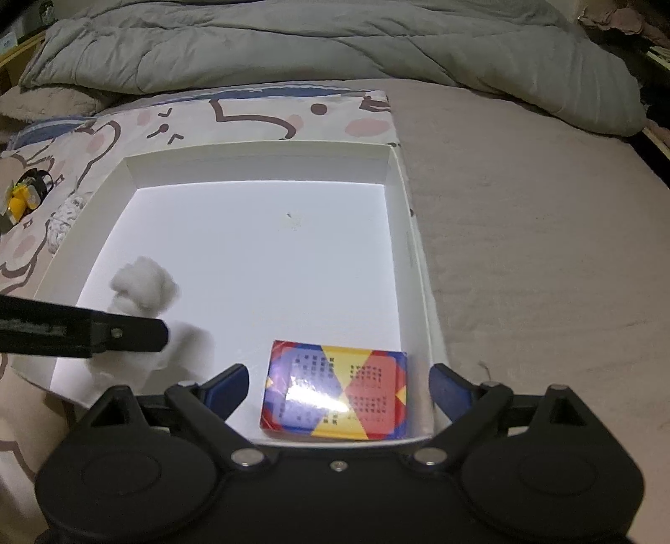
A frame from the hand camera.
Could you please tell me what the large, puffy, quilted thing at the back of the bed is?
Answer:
It is a grey duvet.
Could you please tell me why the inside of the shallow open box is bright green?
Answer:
It's actually white, not green.
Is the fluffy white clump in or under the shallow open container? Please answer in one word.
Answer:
In
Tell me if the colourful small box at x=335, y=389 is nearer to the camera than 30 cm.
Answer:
yes
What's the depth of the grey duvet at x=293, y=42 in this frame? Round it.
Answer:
Its depth is about 50 cm.
